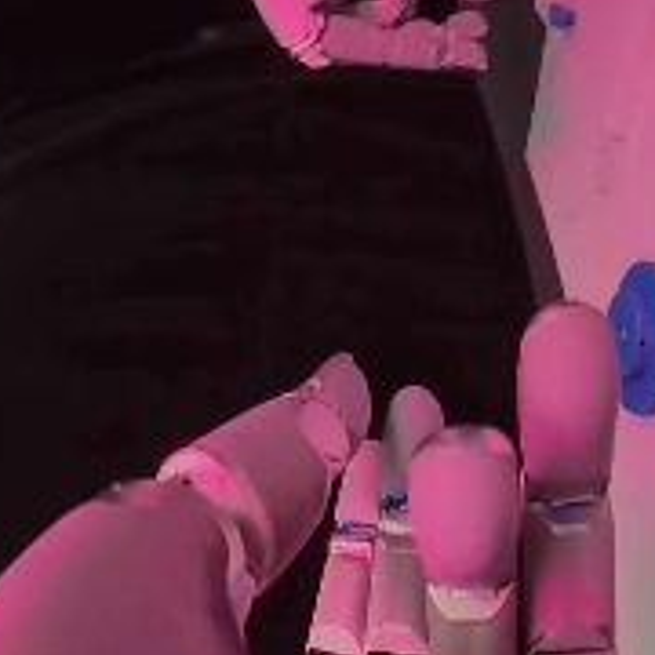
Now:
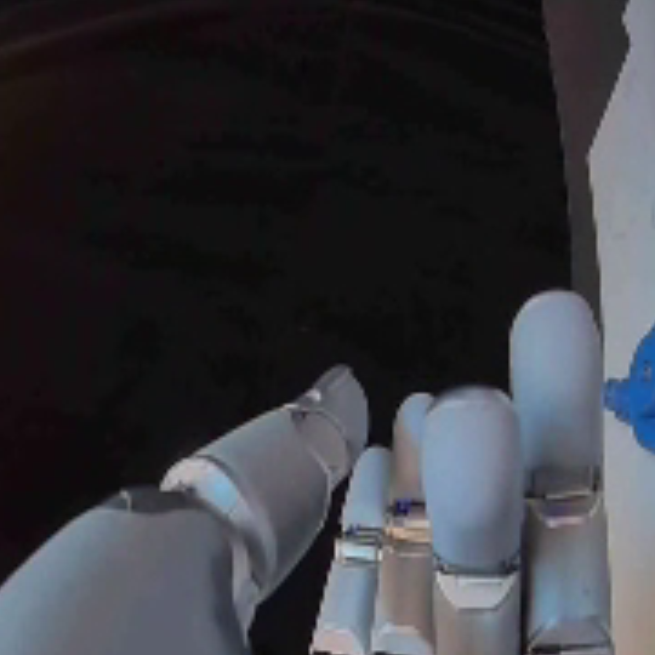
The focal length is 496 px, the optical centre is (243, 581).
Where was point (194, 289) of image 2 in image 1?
[166, 380]
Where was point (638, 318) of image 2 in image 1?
[602, 288]
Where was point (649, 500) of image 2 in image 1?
[647, 465]
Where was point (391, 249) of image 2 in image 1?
[353, 303]
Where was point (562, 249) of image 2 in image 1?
[517, 259]
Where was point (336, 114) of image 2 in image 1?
[284, 185]
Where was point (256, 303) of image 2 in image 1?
[228, 383]
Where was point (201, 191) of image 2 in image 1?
[163, 284]
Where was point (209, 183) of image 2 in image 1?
[170, 276]
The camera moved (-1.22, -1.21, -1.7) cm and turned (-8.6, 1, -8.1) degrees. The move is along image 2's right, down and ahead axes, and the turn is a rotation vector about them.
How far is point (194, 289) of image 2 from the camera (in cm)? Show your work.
Match in image 1: (166, 380)
Lens distortion: too large to triangulate
Estimated depth ~ 68.7 cm
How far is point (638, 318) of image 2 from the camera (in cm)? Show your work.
Match in image 1: (602, 288)
Lens distortion: too large to triangulate
Estimated depth ~ 23.2 cm
